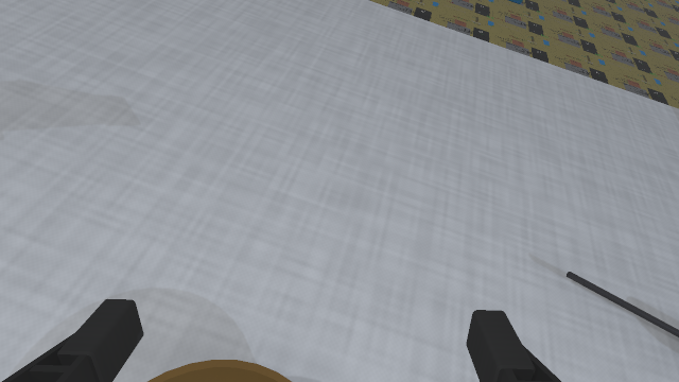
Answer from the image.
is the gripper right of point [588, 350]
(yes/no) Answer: no
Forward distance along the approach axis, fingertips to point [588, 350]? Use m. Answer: about 0.093 metres
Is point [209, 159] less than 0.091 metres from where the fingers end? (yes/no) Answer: no
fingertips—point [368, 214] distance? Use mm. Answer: about 156 millimetres
